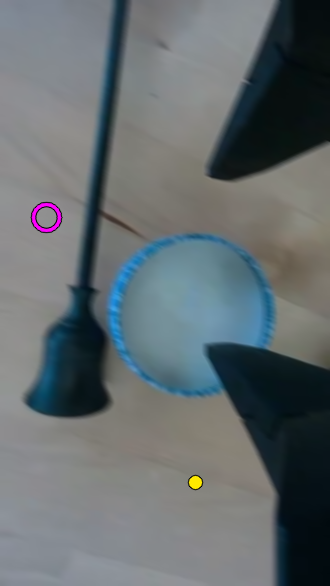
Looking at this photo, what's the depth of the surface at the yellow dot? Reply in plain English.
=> About 5.5 inches from the camera.
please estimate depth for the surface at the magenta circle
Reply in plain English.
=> About 5.2 inches from the camera.
